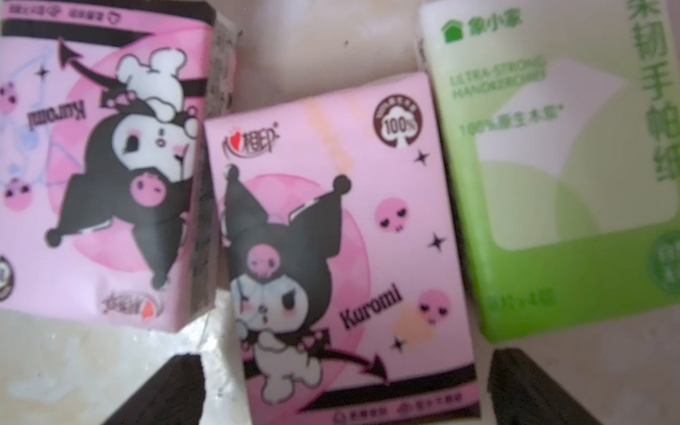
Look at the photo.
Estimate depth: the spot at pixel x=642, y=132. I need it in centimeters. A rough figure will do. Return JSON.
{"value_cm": 8}
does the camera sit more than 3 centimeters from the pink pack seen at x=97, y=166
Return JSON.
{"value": true}
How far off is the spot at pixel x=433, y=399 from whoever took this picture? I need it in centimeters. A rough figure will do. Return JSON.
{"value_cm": 9}
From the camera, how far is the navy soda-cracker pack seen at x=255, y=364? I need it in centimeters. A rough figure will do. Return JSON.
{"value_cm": null}
